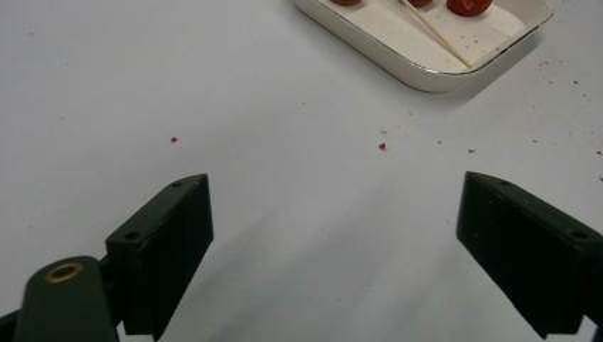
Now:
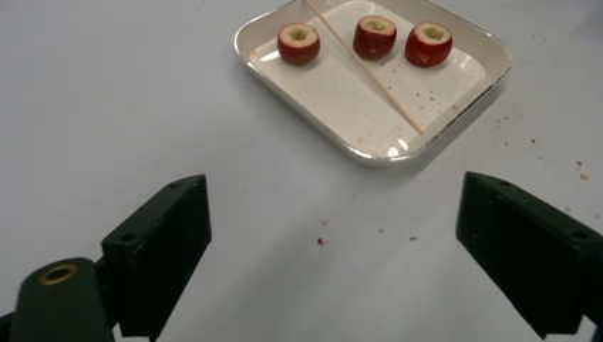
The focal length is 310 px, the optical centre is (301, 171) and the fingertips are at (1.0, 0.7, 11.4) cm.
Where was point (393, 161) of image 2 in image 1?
[448, 76]
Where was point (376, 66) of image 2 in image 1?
[421, 11]
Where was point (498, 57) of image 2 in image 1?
[538, 9]
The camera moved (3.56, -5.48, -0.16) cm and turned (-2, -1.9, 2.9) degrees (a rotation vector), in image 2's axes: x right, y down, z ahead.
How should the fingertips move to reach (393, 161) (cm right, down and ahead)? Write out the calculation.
In image 1: (448, 76)
Lens distortion: small
Corrected for the turn = (448, 76) rotated by (2, 1.9, -2.9) degrees = (457, 55)
Shift in y = 55 - 161 = -106 px
Pixels from centre = 55 - 171 = -116 px
Depth = (focal length * move down - pixels from centre * move ahead) / shift = (310 * (-5.48) - (-116) * (-0.16)) / (-106) = (-1698.8 - 18.56) / (-106) = -1717.36 / (-106) = 16.2 cm
Right of the camera = (x - centre x) * depth / focal length = (393 - 301) * 16.2 / 310 = 4.8 cm
Down from the camera = (y - centre y) * depth / focal length = (161 - 171) * 16.2 / 310 = -0.5 cm
Offset = (right, down, depth) - fingertips = (4.8, -0.5, 16.2) - (1.0, 0.7, 11.4) = (3.8, -1.2, 4.8) cm
Is that point where the fingertips would close? no
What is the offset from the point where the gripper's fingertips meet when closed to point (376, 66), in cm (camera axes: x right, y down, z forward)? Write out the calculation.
In image 1: (421, 11)
Lens distortion: small
Corrected for the turn = (421, 11) rotated by (2, 1.9, -2.9) degrees = (427, -12)
Shift in y = -12 - 66 = -78 px
Pixels from centre = -12 - 171 = -183 px
Depth = (focal length * move down - pixels from centre * move ahead) / shift = (310 * (-5.48) - (-183) * (-0.16)) / (-78) = (-1698.8 - 29.28) / (-78) = -1728.08 / (-78) = 22.2 cm
Right of the camera = (x - centre x) * depth / focal length = (376 - 301) * 22.2 / 310 = 5.4 cm
Down from the camera = (y - centre y) * depth / focal length = (66 - 171) * 22.2 / 310 = -7.5 cm
Offset = (right, down, depth) - fingertips = (5.4, -7.5, 22.2) - (1.0, 0.7, 11.4) = (4.4, -8.2, 10.8) cm
Is that point where the fingertips would close? no
